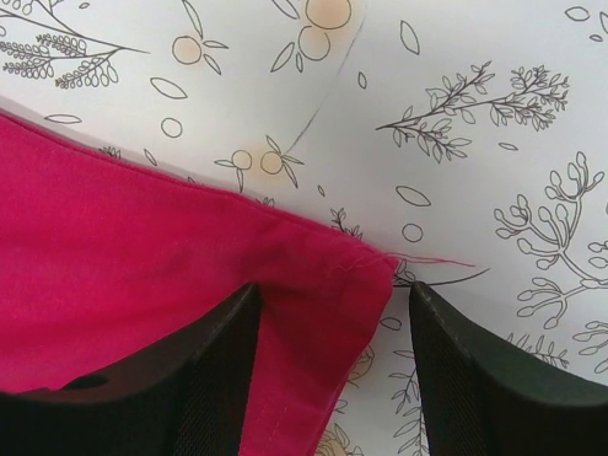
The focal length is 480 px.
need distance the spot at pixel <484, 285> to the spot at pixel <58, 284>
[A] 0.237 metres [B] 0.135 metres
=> B
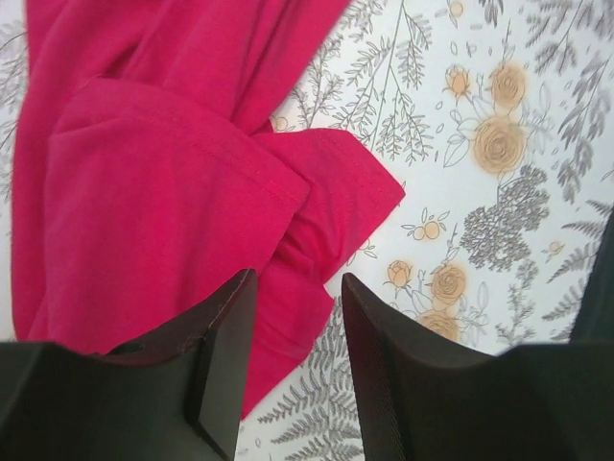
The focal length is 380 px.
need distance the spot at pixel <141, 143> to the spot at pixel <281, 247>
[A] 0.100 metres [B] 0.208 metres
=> A
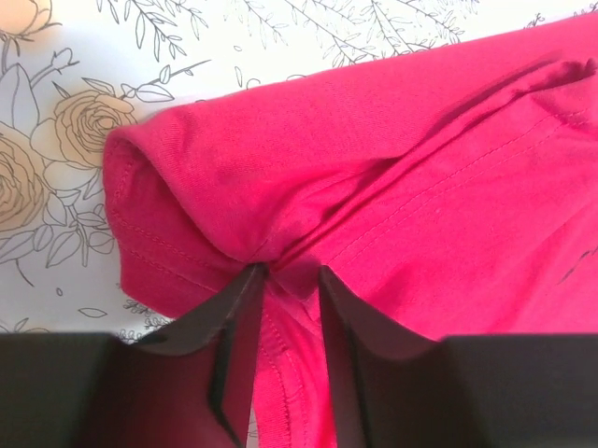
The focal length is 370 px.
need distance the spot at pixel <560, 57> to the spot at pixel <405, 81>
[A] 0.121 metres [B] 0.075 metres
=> B
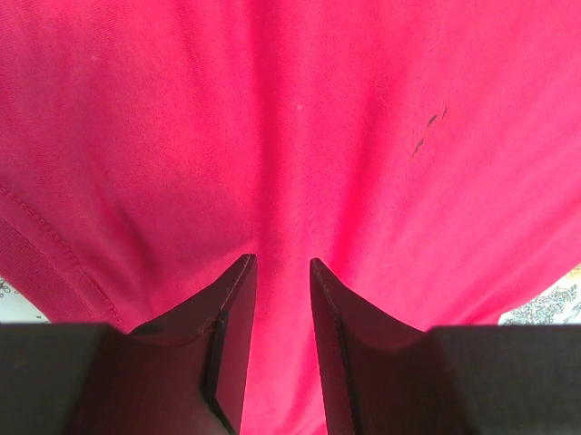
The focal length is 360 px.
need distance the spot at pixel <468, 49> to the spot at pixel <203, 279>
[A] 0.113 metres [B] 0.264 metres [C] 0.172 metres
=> C
